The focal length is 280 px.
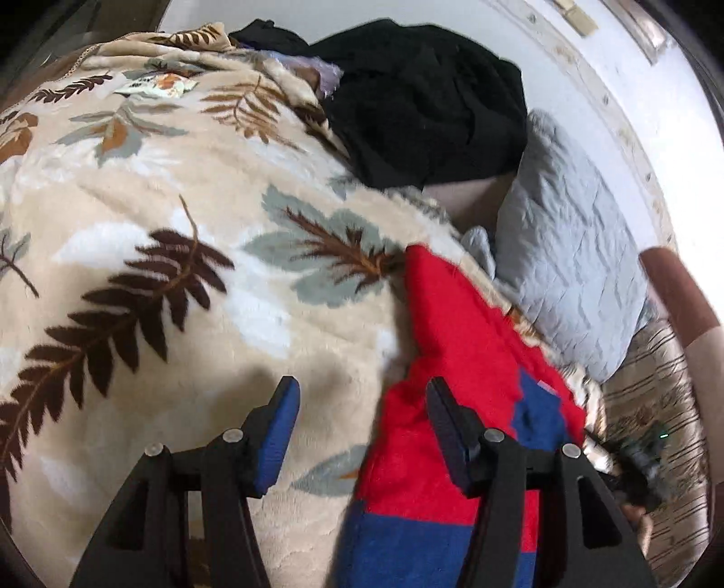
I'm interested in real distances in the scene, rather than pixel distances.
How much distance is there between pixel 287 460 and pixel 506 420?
0.20 m

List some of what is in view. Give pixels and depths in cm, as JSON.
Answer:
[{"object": "beige leaf-patterned blanket", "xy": [181, 226], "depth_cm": 15.0}, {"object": "grey pillow", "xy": [570, 253], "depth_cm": 34.1}]

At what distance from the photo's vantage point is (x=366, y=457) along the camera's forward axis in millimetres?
150

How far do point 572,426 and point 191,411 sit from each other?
467 millimetres

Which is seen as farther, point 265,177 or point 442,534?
point 265,177

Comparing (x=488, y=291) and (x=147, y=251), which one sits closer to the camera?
(x=147, y=251)

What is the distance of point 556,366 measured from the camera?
39.5 cm

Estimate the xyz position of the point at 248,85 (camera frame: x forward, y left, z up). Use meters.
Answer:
(0.261, 0.152, 0.304)

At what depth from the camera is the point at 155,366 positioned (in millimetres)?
108

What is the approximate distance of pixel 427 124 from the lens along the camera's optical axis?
0.33 metres

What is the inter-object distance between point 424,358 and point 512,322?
9.34 inches

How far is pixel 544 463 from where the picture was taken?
0.205 ft

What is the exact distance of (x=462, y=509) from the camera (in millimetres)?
158

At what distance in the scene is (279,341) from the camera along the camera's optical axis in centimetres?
15.8

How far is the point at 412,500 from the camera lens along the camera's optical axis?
142mm

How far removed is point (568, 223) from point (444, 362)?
35.1cm

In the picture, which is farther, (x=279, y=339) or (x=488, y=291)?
(x=488, y=291)

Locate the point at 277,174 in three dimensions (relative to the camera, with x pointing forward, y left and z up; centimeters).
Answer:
(23.9, 8.0, 13.1)
